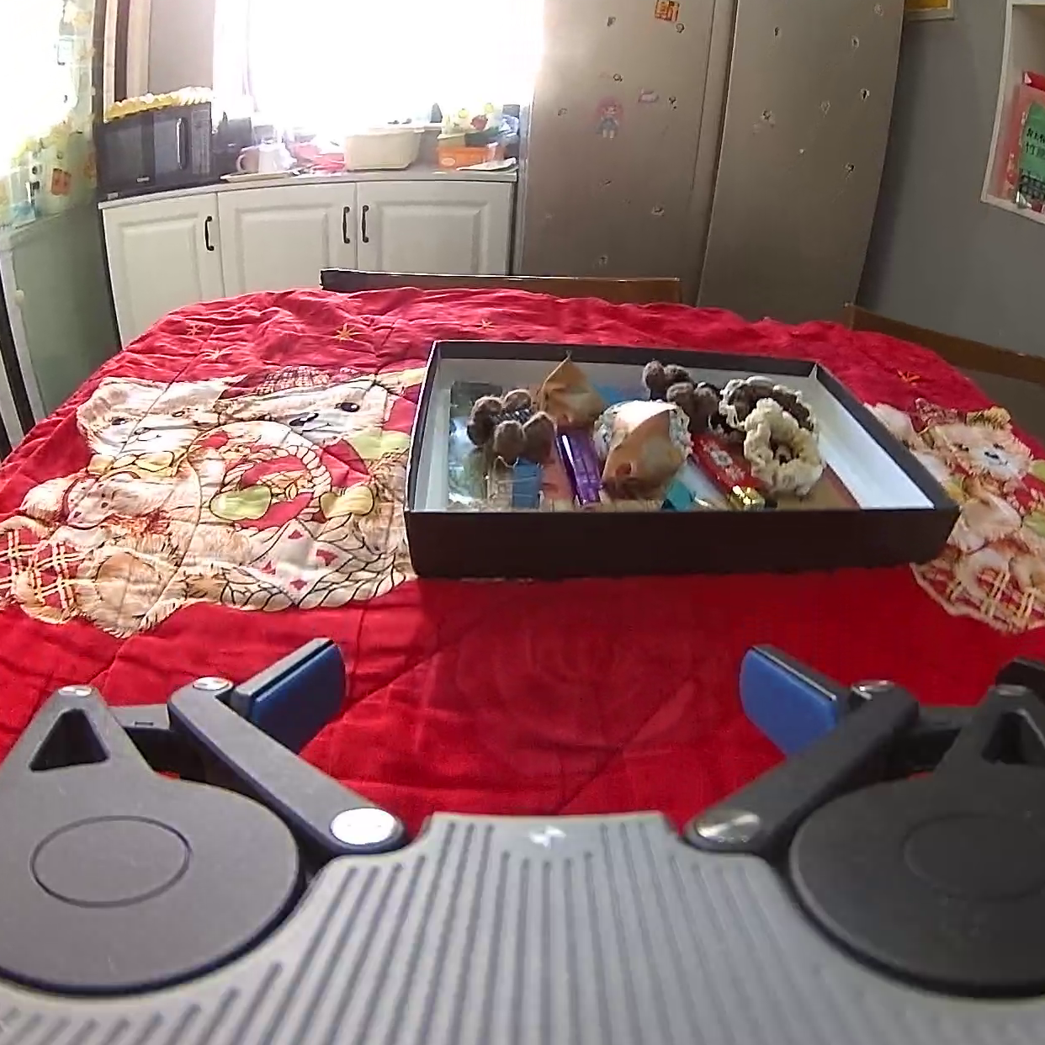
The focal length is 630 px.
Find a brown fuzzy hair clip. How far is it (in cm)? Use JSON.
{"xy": [502, 425], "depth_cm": 35.6}
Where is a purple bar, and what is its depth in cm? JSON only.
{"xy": [577, 452], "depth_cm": 37.9}
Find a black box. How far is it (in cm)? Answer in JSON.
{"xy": [904, 517], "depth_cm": 31.4}
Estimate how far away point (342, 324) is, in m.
0.554
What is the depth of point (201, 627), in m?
0.257
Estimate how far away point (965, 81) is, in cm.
99.0
